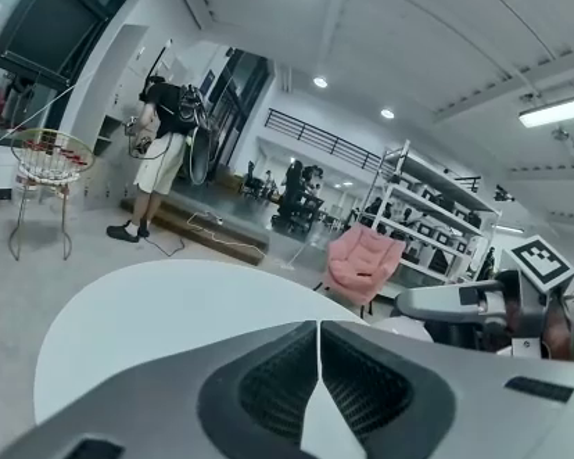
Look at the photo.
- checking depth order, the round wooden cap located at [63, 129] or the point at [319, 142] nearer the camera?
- This photo doesn't show any round wooden cap.
- Is the distance from the camera to the point at [340, 72] smaller than the distance from the camera to the point at [415, 50]? (yes/no)
- No
- What is the depth value of the person located at [157, 167]? [meters]
- Roughly 1.57 m
